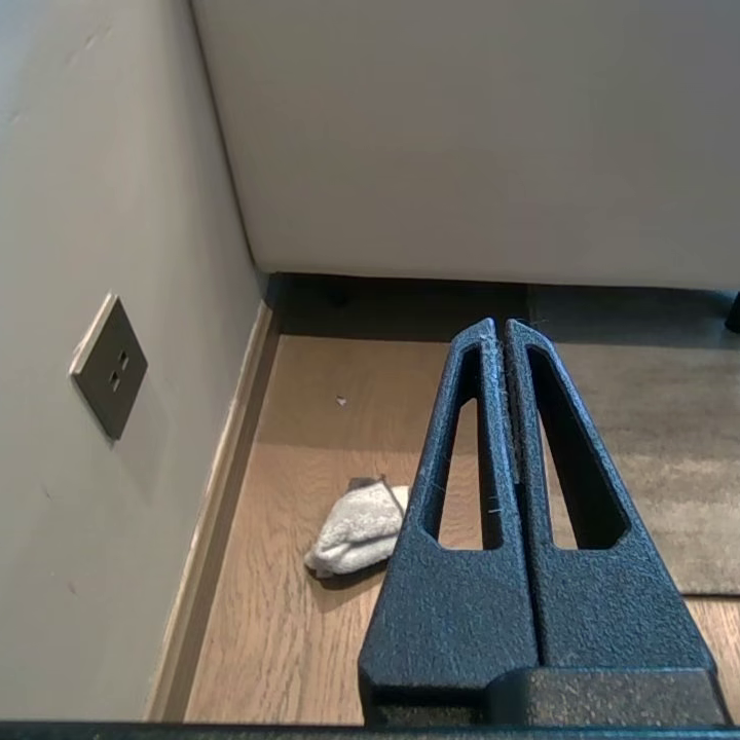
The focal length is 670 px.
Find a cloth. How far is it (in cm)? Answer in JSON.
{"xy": [355, 529], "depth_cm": 75.4}
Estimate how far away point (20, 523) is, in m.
0.422
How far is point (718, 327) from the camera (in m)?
1.080
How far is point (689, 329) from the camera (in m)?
1.073
